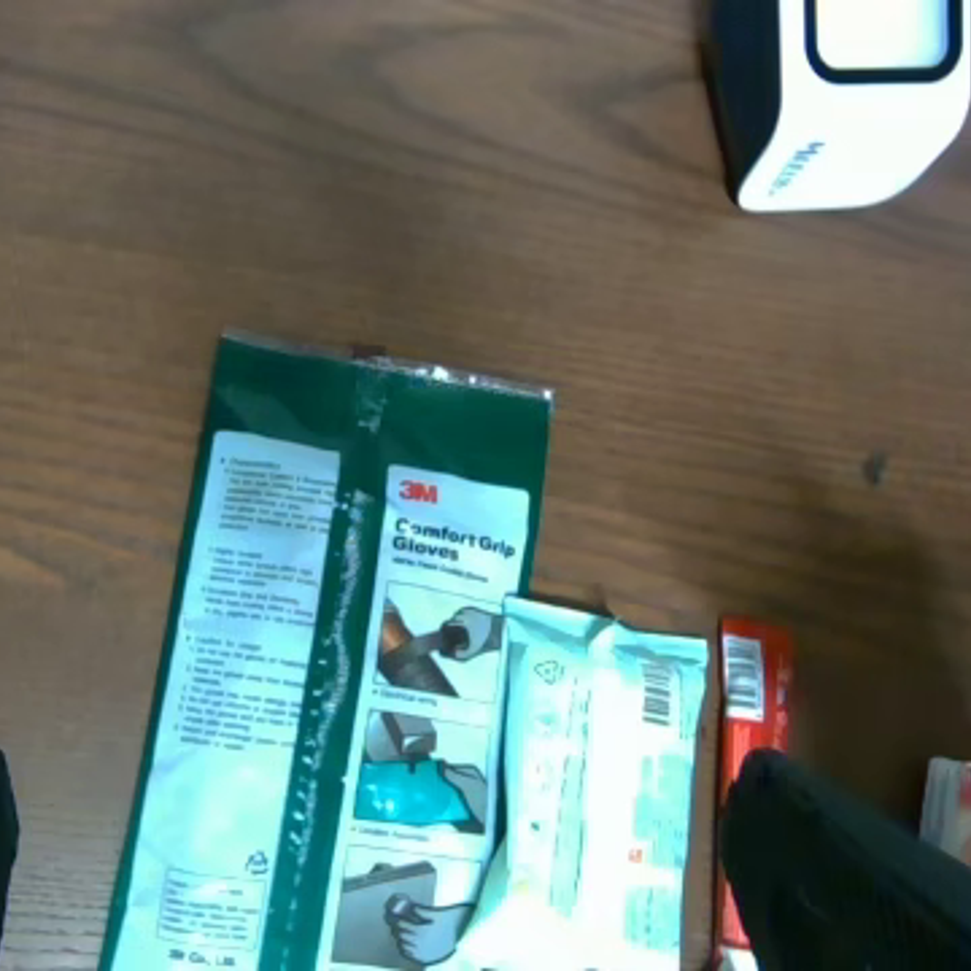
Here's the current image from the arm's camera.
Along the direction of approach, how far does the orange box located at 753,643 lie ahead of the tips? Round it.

Approximately 9 in

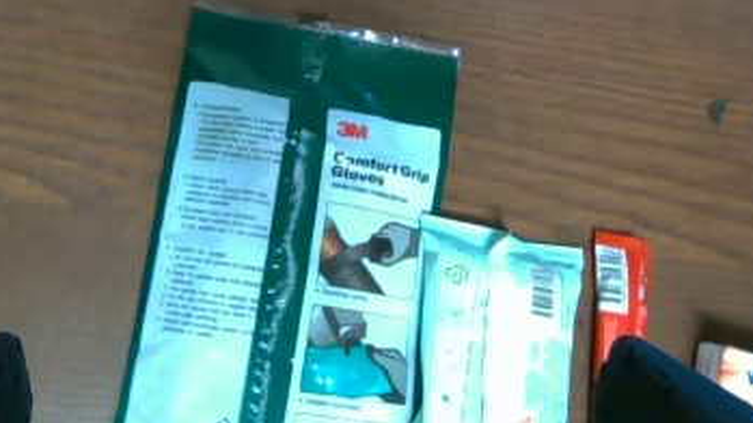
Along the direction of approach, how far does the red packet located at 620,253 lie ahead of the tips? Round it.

Approximately 9 in

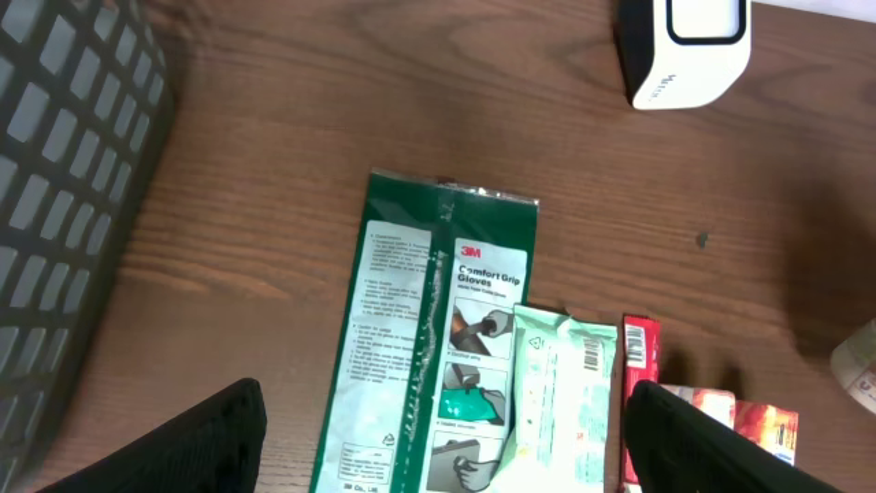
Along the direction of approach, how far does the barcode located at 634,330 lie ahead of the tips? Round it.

Approximately 9 in

